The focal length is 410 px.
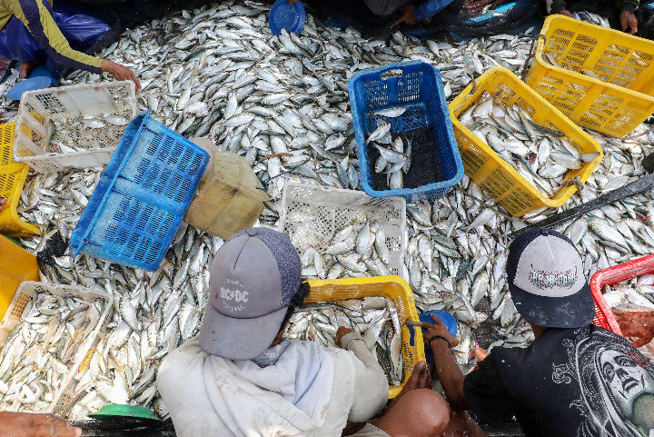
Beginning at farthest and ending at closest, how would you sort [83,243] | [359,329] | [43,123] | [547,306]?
[43,123] → [359,329] → [83,243] → [547,306]

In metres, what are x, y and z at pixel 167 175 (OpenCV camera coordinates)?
(-1.05, -0.29, 2.69)

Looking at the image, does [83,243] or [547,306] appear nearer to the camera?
[547,306]

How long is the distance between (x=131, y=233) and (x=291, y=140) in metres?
1.45

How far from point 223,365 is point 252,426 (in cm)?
26

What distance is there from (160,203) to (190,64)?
5.98 ft

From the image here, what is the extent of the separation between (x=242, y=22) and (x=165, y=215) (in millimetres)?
2350

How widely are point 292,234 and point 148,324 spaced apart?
1214mm

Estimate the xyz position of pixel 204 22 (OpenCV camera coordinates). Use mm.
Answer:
(-1271, -2044, 4137)

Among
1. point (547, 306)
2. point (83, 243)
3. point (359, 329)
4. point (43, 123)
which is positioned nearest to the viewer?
point (547, 306)

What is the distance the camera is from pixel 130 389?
2.83 meters

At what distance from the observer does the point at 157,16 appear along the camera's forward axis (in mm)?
4498

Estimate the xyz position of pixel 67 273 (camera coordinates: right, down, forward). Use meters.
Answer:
(-1.98, 0.41, 3.16)

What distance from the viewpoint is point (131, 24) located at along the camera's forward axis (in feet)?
14.7

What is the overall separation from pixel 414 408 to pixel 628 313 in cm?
173

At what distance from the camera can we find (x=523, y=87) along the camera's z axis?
3103 millimetres

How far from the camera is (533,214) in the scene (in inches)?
131

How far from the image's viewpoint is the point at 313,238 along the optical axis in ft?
10.7

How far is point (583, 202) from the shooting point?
342 cm

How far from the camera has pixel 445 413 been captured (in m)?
2.29

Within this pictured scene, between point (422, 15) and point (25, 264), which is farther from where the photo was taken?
point (422, 15)

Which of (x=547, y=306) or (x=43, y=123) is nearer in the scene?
(x=547, y=306)

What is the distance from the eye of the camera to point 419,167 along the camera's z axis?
11.4 feet
